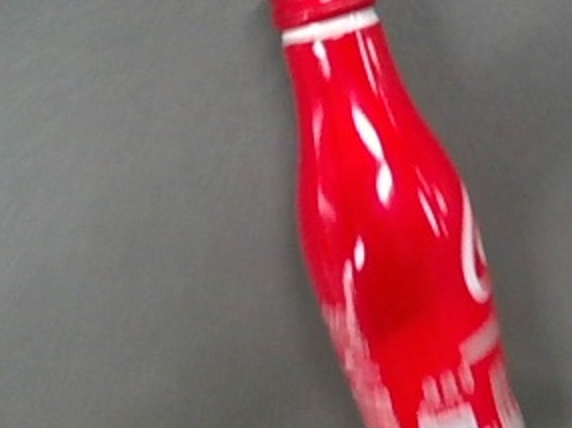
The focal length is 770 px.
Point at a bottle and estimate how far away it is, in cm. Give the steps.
Pixel: (395, 255)
Edges: (313, 280), (478, 232)
Span in pixels = sqrt((478 - 313)^2 + (280 - 232)^2) = 172 px
True span ≈ 4.9 cm
Distance from the camera = focal length * true span / span in pixels = 770 * 4.9 / 172 = 21.9 cm
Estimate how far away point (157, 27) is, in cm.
22.3
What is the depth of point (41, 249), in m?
0.240
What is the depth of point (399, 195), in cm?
20.4
